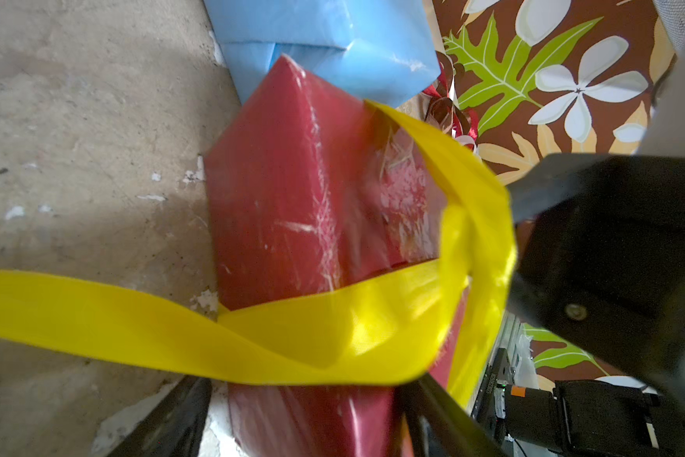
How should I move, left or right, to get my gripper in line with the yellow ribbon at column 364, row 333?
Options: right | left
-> right
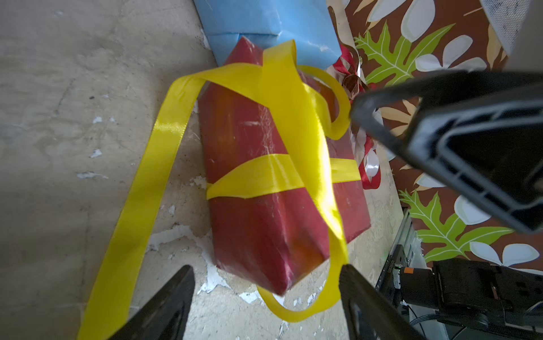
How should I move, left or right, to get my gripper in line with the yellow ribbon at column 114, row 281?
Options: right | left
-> left
